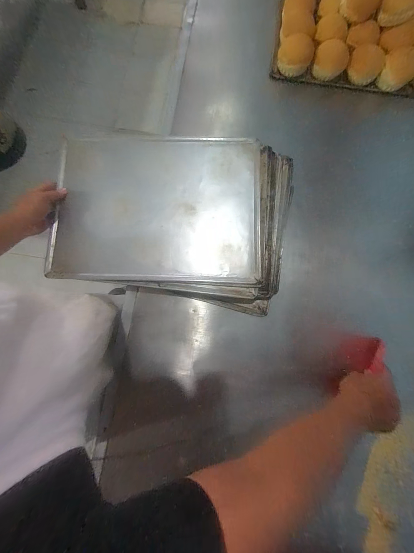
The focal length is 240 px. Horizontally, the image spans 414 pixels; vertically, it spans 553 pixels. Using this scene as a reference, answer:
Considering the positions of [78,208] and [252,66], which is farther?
[252,66]

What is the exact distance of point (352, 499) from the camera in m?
0.502

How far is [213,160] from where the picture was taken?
0.511m

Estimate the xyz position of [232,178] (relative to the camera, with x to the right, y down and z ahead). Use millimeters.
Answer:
(58, -223, 509)

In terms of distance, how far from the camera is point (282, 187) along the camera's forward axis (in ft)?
1.759

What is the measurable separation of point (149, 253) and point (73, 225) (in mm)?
179

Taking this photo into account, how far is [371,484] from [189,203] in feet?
2.239

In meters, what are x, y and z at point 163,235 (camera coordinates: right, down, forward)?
(-0.096, -0.095, 0.512)

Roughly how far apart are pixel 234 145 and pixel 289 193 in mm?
177

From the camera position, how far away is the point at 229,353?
1.753 feet

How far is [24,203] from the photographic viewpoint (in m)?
0.487

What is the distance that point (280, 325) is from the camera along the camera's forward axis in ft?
1.750

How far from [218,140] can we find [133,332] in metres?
0.474

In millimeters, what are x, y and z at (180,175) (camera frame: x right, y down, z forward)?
(-60, -236, 521)

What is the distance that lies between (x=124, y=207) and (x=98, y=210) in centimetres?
5.5

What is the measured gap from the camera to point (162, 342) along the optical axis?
21.24 inches

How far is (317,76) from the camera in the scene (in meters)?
0.582

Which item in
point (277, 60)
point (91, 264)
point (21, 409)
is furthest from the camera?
point (277, 60)

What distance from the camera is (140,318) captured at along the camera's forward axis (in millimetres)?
546

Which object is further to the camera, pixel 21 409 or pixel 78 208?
pixel 78 208

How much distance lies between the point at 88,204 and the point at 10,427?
17.25 inches

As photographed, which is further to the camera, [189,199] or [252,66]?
[252,66]

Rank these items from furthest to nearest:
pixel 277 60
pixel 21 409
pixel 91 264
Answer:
pixel 277 60 > pixel 91 264 > pixel 21 409
